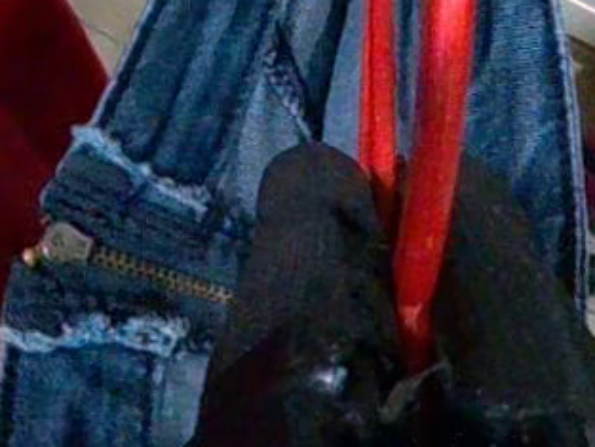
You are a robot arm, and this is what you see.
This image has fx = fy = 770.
So how far away from us is the spot at pixel 236,113 in this picture?
[a] 22.9 centimeters
[b] 56.5 centimeters
[c] 36.0 centimeters
[d] 14.6 centimeters
d
How far is the spot at pixel 413,383 located from the spot at pixel 236,113?
[a] 1.0 centimeters
[b] 2.1 centimeters
[c] 4.4 centimeters
[d] 9.1 centimeters
d
Camera-to-spot at pixel 413,383 range?
[a] 12.8 centimeters
[b] 6.3 centimeters
b
How far away from the viewer does the spot at pixel 320,290 sit?
[a] 3.9 centimeters
[b] 2.4 centimeters
[c] 6.3 centimeters
c
Of the spot at pixel 223,116 and the spot at pixel 436,168, which lies nearer to the camera?
[a] the spot at pixel 223,116
[b] the spot at pixel 436,168
b
What's the length of the vector from the spot at pixel 320,290 to the spot at pixel 147,42?
[a] 18.8 centimeters
[b] 28.0 centimeters
[c] 12.6 centimeters
[d] 8.5 centimeters
d
10 centimeters — is the spot at pixel 124,265 closer than that to the camera?
[a] No
[b] Yes
a
What's the camera's distance to the spot at pixel 147,42?
[a] 26.6 centimeters
[b] 6.7 centimeters
[c] 13.4 centimeters
[d] 3.4 centimeters
c
